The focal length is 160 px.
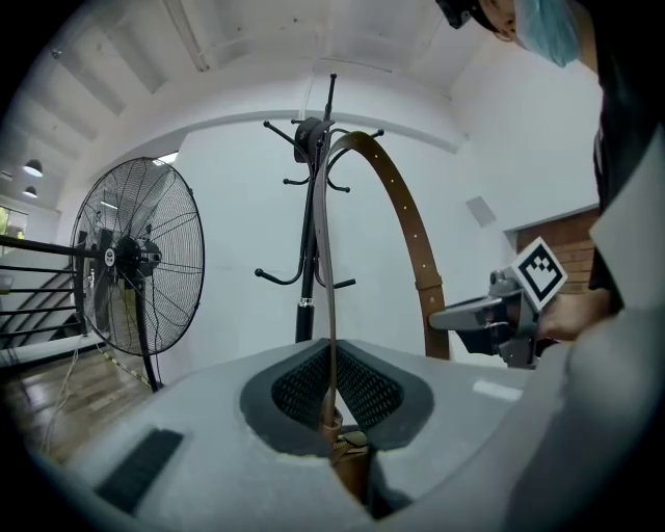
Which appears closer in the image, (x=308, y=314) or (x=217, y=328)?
(x=308, y=314)

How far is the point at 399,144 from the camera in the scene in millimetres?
925

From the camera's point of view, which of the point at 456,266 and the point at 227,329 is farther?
the point at 456,266

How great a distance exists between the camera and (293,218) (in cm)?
80.8

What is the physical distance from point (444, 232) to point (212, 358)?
1.62 metres

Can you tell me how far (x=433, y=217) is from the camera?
887 millimetres

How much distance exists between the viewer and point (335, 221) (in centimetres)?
82.5

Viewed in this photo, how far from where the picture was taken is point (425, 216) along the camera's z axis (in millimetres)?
881

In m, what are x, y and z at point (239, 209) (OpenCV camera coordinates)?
(-0.531, -0.314, 0.787)

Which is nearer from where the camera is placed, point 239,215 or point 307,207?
point 307,207

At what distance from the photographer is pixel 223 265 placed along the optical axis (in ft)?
2.47

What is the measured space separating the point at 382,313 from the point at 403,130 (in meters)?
1.32

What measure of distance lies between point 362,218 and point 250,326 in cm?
83.7

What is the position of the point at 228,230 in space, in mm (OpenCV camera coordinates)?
(-587, -193, 772)

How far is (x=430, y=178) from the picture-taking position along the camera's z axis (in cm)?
91.8

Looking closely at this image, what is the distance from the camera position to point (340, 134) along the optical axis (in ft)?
2.86

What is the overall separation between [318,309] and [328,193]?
2.072 ft
